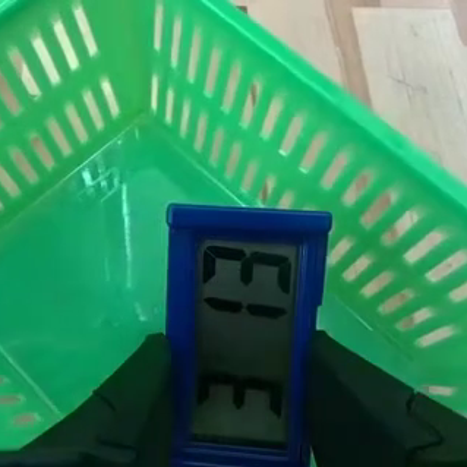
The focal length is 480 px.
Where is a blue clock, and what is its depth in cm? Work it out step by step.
Location: (245, 251)
Endpoints: (170, 341), (306, 350)
Size in the image = sqrt((306 - 170)^2 + (350 - 341)^2) = 136 px
Real size: about 2.7 cm
Distance = focal length * real size / size in the image = 480 * 2.7 / 136 = 9.5 cm
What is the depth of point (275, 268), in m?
0.092
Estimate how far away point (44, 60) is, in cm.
12.8
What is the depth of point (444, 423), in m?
0.065
